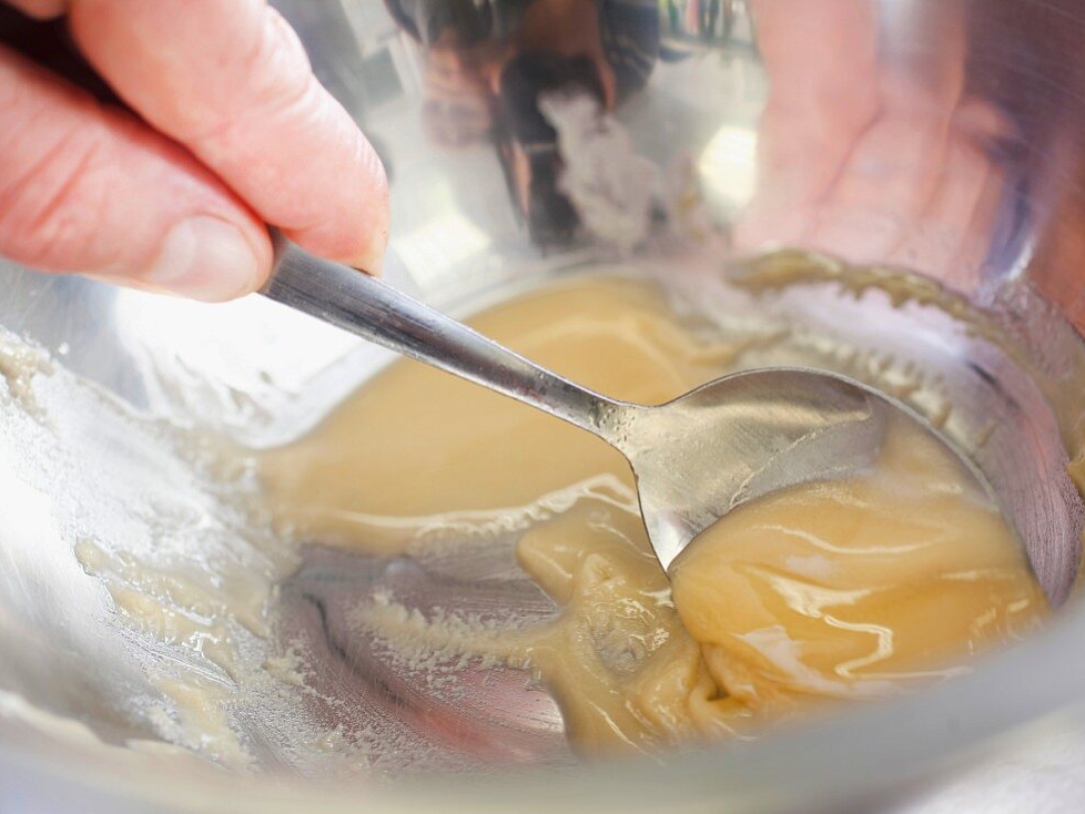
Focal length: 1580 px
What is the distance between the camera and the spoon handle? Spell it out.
twenty-four centimetres
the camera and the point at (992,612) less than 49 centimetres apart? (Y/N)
Y
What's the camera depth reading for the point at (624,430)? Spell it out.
twenty-five centimetres
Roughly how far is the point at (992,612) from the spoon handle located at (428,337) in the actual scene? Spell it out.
nine centimetres
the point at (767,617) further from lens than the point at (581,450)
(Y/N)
N
